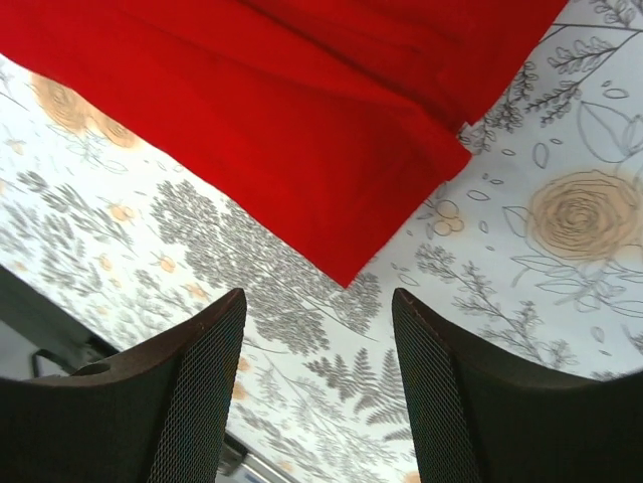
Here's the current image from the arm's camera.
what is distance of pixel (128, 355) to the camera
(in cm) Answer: 8.6 cm
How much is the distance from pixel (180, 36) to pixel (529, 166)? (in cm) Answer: 15.8 cm
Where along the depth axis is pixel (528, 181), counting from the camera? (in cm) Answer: 15.5 cm
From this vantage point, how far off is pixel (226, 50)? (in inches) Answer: 6.6 in
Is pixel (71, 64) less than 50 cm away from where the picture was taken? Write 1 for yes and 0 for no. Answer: 1
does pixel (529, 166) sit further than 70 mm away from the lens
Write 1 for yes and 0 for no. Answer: 1
